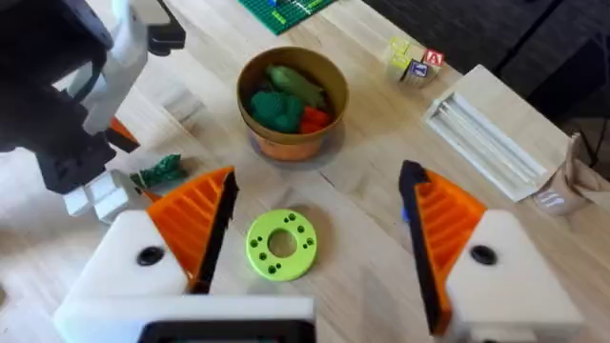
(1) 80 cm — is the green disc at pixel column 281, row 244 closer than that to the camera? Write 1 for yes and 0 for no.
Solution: 1
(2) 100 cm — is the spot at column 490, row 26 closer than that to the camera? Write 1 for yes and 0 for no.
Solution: 0
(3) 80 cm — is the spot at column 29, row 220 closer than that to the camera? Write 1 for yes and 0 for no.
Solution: 1
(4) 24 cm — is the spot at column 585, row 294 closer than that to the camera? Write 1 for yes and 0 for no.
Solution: 0
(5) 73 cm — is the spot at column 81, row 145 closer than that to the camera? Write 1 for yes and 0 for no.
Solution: 1
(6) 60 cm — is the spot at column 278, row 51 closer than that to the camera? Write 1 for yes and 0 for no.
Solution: 1
